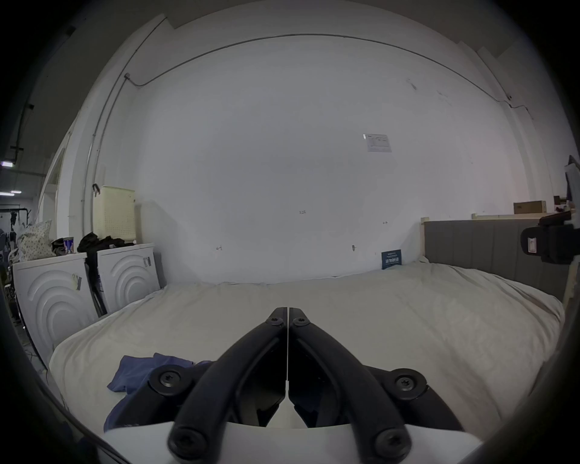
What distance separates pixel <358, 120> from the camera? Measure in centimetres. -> 112.7
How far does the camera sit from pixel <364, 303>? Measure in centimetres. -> 65.0
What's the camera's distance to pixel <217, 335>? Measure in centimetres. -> 49.6
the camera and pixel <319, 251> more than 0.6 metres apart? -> Yes.
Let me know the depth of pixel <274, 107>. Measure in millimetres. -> 1157
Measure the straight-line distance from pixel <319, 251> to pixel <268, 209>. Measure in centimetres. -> 45.9
